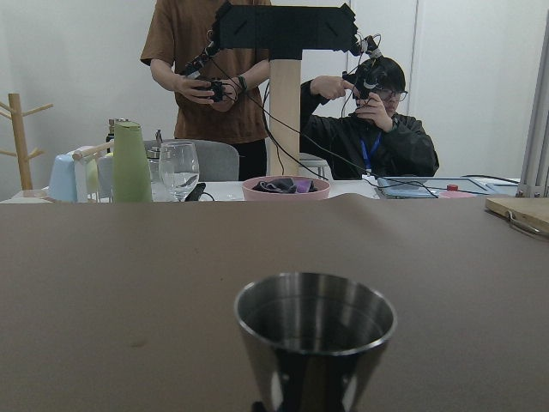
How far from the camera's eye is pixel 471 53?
253.9 centimetres

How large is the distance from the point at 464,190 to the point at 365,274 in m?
0.856

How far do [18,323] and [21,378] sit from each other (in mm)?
78

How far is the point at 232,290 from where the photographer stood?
37.9 cm

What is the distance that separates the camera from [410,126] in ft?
5.362

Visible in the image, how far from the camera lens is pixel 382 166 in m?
1.490

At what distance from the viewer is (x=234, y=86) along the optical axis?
4.820 feet

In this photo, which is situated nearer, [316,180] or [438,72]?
[316,180]

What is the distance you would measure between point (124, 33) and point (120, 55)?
0.405ft

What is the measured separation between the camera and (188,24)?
5.040ft

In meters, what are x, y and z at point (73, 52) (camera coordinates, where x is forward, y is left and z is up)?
(2.323, 1.177, 0.908)

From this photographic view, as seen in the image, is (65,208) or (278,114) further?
(278,114)

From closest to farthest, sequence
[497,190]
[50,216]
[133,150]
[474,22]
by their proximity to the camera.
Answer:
[50,216] < [133,150] < [497,190] < [474,22]

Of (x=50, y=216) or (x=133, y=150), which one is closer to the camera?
(x=50, y=216)

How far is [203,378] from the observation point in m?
0.260

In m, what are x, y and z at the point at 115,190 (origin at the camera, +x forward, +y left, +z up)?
(0.746, 0.298, 0.032)

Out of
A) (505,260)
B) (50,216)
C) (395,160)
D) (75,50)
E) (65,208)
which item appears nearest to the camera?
(505,260)

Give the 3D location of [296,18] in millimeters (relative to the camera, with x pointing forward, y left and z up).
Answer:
(1191, -64, 567)

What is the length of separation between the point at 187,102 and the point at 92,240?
118.7 cm

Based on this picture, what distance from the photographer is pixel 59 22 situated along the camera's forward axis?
2270mm

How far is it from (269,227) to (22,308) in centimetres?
31.1

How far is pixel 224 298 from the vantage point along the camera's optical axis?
14.34 inches

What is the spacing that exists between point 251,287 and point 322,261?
0.240m
